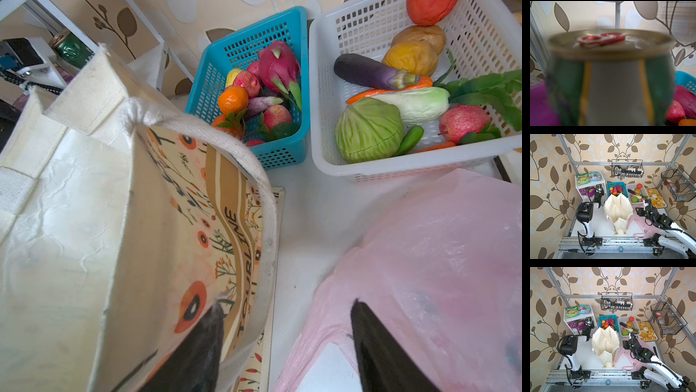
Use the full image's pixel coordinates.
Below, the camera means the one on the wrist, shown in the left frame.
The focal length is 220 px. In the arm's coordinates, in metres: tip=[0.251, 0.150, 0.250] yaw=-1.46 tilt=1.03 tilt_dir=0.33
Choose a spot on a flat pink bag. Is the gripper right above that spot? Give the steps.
Flat pink bag: pixel (475, 254)
Going straight down, the gripper lands at: (347, 323)
Offset right in the picture ≈ 0.143 m
Offset up in the picture ≈ 0.056 m
Picture right, in the arm's axes = (cos(yaw), sin(yaw)) = (cos(-1.46), sin(-1.46)) = (0.111, -0.994)
Picture up, in the arm's axes = (-sin(yaw), cos(yaw)) = (0.994, 0.111)
Move = offset right × picture right + offset up × picture up = 0.143 × (0.111, -0.994) + 0.056 × (0.994, 0.111) = (0.072, -0.136) m
Target = tip + move = (0.251, 0.150) + (0.072, -0.136) = (0.323, 0.014) m
Distance to move = √(0.072² + (-0.136)²) = 0.154 m
Lined up (within 0.02 m)? 0.154 ≥ 0.02, so no
